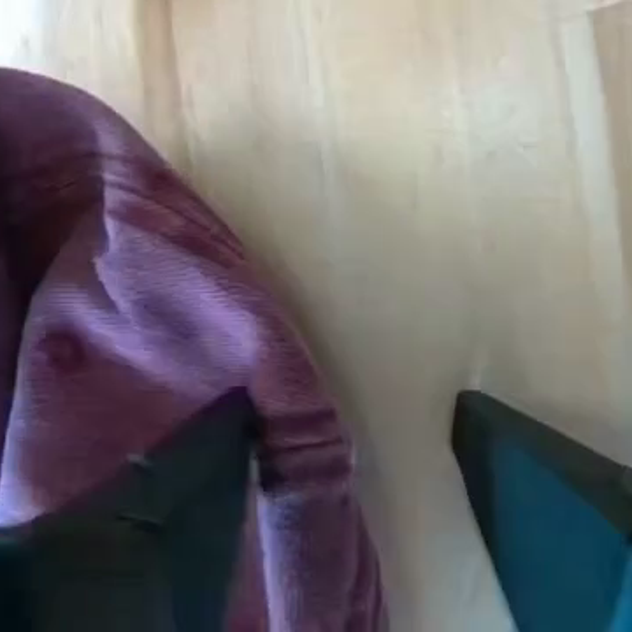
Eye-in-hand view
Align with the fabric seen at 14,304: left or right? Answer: Going by the photo, left.
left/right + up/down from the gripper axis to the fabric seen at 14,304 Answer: Shift 6.9 cm to the left and 2.1 cm up.
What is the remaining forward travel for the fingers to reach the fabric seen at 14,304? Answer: About 0.7 cm.
